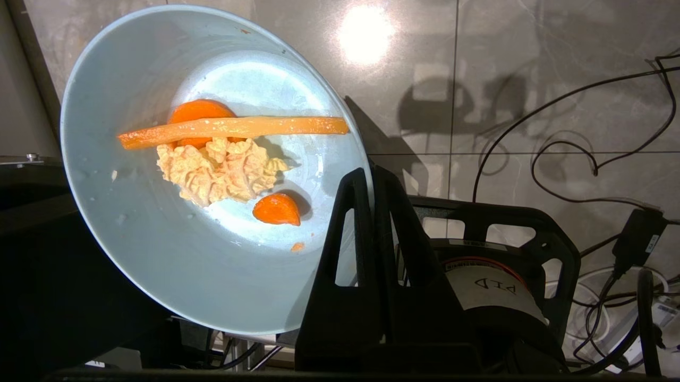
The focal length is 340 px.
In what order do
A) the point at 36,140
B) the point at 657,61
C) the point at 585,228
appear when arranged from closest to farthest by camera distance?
1. the point at 657,61
2. the point at 585,228
3. the point at 36,140

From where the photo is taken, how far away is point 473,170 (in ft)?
2.502

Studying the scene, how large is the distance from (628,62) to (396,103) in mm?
441

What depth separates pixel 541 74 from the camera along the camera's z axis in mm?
670

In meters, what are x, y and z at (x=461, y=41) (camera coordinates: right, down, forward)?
(0.245, -0.303, 0.679)

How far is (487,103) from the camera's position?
70.8 centimetres

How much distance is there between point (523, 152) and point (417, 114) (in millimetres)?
239

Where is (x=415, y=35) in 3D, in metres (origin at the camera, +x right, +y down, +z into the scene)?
(0.156, -0.320, 0.691)

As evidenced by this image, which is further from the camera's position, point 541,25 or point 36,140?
point 36,140

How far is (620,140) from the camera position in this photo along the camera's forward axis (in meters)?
0.682

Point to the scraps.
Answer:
(222, 165)

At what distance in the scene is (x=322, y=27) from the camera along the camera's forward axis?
28.34 inches

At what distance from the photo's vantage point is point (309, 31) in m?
0.726

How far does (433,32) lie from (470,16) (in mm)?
75

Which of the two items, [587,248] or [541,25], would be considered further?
[587,248]

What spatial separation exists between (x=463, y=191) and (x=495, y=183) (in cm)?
7.0

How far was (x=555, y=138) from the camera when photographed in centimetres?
70.5

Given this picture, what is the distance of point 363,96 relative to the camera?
752mm

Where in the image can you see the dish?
(159, 255)
